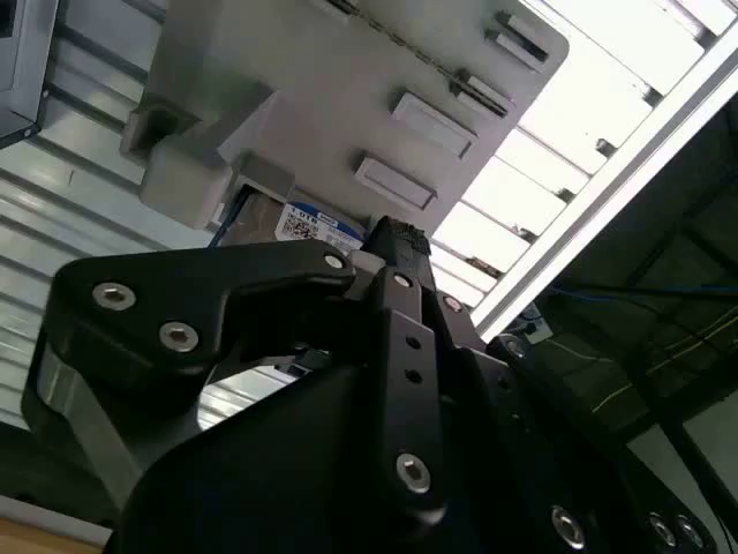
Operator: From the camera, how far is the label at column 308, row 225?
Robot: 29.0 centimeters
Operator: From the camera, how far is pixel column 210, row 471?
Robot: 5.9 centimeters
Operator: From the camera, how far is pixel column 38, row 264?
Robot: 37.3 centimeters
Operator: From the camera, how far is pixel column 63, row 203?
Robot: 34.3 centimeters
